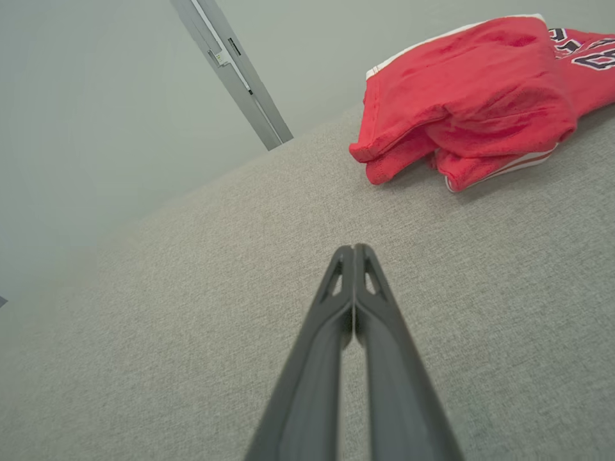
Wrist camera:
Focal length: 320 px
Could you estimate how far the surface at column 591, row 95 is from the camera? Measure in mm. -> 197
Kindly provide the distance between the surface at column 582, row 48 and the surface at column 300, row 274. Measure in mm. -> 316
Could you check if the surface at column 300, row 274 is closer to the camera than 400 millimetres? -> Yes.
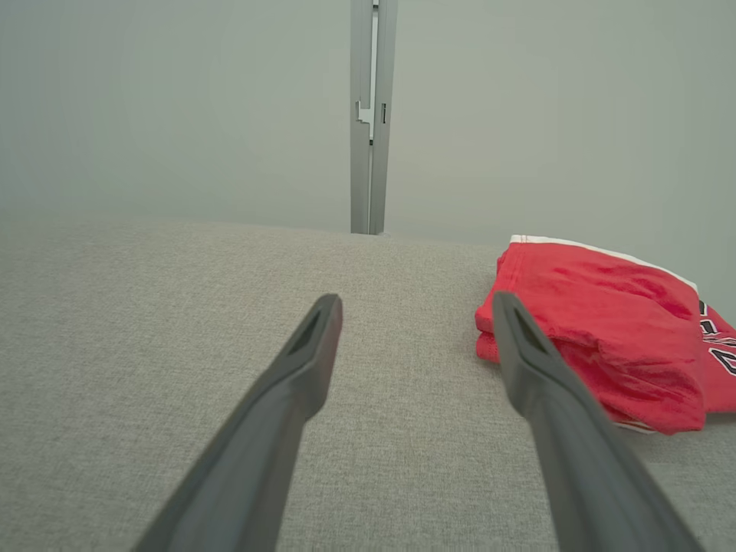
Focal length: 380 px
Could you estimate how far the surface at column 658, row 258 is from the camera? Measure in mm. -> 715
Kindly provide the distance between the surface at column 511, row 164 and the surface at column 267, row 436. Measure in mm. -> 696
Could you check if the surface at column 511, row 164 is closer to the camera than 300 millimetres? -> No.
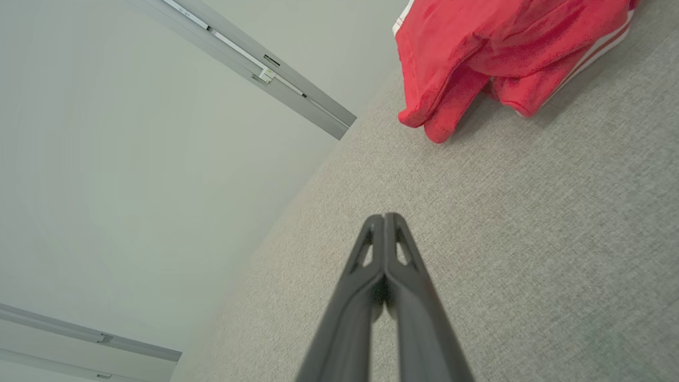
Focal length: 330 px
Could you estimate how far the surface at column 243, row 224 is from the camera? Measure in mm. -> 834
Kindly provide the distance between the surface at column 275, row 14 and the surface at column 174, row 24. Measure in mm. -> 180
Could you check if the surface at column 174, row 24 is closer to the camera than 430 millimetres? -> No.
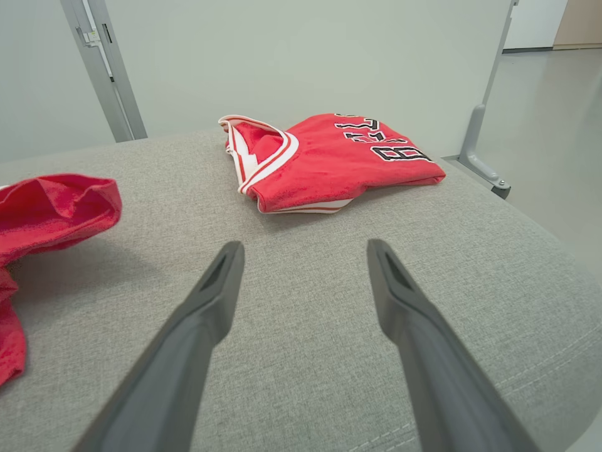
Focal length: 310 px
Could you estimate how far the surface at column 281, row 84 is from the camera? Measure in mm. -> 720
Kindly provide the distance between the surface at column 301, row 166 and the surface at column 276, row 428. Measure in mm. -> 205
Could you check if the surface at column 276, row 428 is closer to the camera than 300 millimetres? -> Yes.
